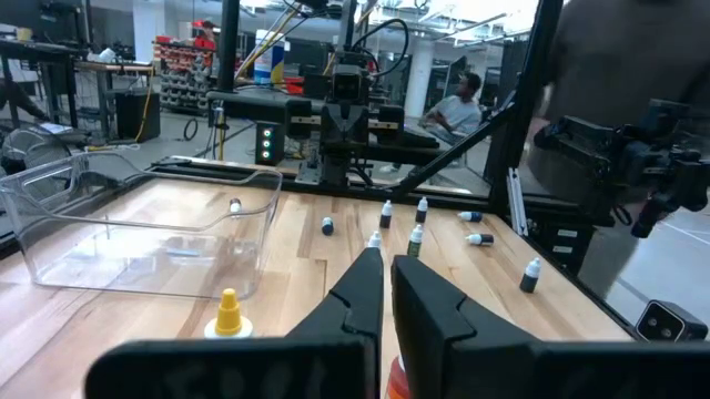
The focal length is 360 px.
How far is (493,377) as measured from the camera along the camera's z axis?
4.4 cm

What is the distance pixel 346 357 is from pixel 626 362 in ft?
0.09

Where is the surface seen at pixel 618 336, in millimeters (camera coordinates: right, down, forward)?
(281, 144, 384)

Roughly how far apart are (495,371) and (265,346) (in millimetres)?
28

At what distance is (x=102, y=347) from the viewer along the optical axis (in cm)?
27.6

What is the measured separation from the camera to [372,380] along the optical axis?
3.7 cm

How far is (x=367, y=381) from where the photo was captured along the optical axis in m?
0.04

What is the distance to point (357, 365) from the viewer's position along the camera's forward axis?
0.04 meters

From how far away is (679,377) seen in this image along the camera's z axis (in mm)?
36

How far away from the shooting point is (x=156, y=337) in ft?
0.96

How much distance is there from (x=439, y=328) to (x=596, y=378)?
0.03 m

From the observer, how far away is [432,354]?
67 mm

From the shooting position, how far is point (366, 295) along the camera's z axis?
0.07 m

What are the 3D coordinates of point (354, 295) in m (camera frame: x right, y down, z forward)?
(-0.001, 0.019, 0.074)

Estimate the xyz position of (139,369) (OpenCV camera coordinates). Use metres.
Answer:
(-0.021, 0.016, 0.035)
